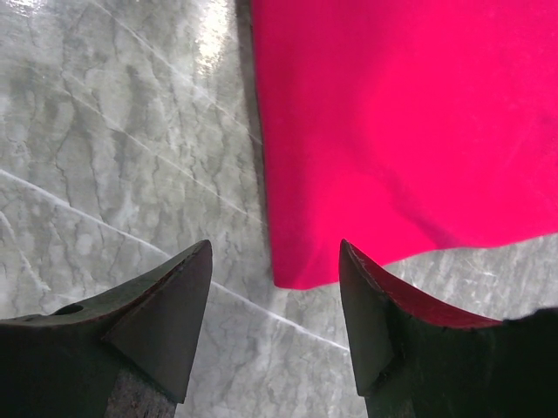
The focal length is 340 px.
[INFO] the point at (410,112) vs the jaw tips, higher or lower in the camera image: higher
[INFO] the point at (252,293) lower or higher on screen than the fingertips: lower
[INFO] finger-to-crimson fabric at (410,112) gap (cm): 10.3
